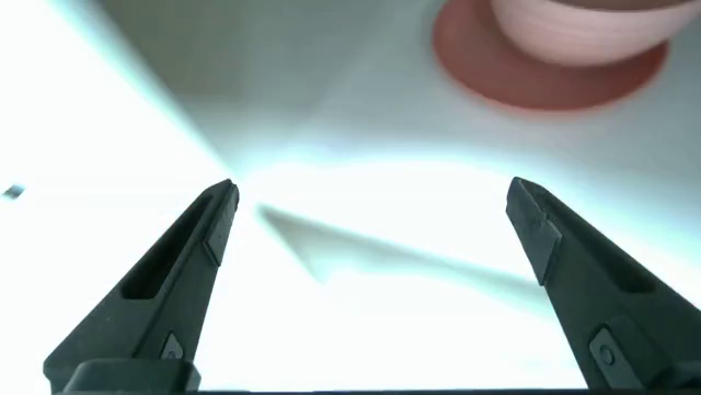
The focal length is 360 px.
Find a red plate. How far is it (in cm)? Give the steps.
Location: (529, 83)
Edge pixels: (432, 37), (641, 87)
Apparent size = √((641 − 432)² + (87 − 37)²) = 215 px
Real size ≈ 15.1 cm
Distance = focal length × real size / apparent size = 360 × 15.1 / 215 = 25.3 cm
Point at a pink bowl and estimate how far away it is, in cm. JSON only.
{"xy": [571, 32], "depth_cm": 22.1}
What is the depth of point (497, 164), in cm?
24.0
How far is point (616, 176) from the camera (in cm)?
22.3
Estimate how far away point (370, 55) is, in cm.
30.0
